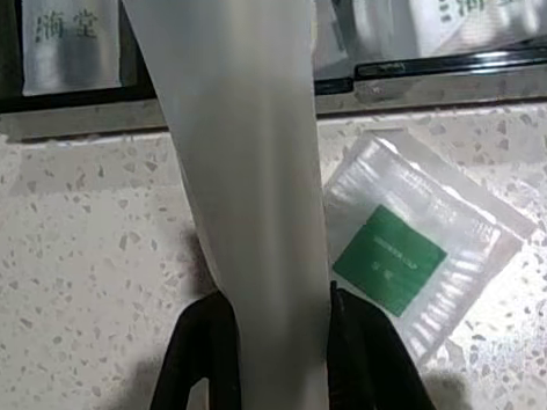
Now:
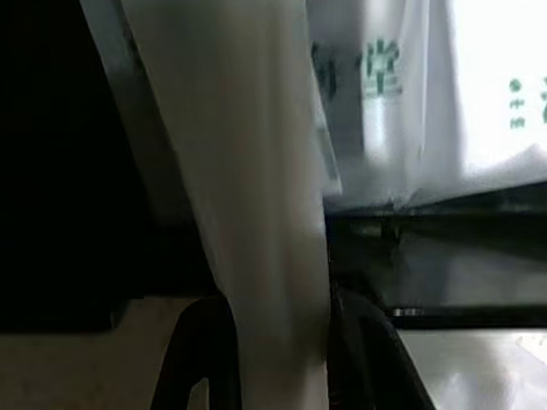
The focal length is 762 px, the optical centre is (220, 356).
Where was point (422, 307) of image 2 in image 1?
[388, 75]
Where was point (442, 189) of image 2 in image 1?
[409, 50]
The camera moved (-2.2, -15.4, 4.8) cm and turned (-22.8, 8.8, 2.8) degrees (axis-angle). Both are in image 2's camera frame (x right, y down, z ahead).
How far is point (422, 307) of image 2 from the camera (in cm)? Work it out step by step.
Match in image 1: (388, 75)
Lens distortion: small
With the camera's turn undone = (388, 75) rotated by (22.8, -8.8, -2.8) degrees = (270, -350)
Shift in y = -350 - 307 = -657 px
Pixels from centre = -350 - 356 = -706 px
Depth = (focal length × move down - pixels from centre × move ahead) / shift = (762 × (-15.4) - (-706) × 4.8) / (-657) = (-11734.8 - (-3388.8)) / (-657) = -8346 / (-657) = 12.7 cm
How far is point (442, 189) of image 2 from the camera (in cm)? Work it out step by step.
Match in image 1: (409, 50)
Lens distortion: small
With the camera's turn undone = (409, 50) rotated by (22.8, -8.8, -2.8) degrees = (297, -389)
Shift in y = -389 - 189 = -578 px
Pixels from centre = -389 - 356 = -745 px
Depth = (focal length × move down - pixels from centre × move ahead) / shift = (762 × (-15.4) - (-745) × 4.8) / (-578) = (-11734.8 - (-3576)) / (-578) = -8158.8 / (-578) = 14.1 cm
